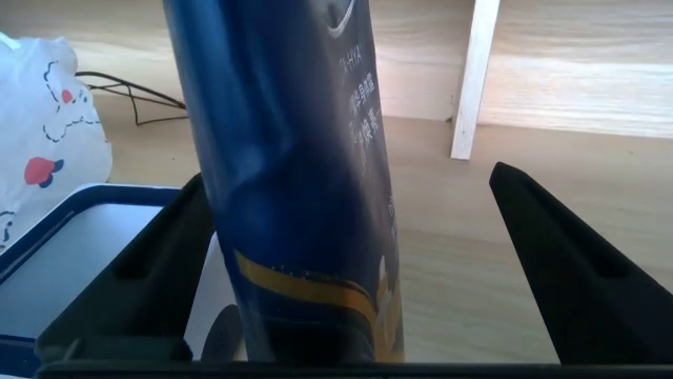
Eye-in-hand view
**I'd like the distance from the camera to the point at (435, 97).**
40.7 cm.

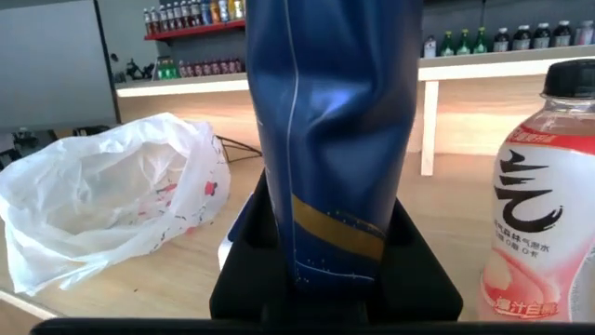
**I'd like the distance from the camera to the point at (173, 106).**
80.2 cm.

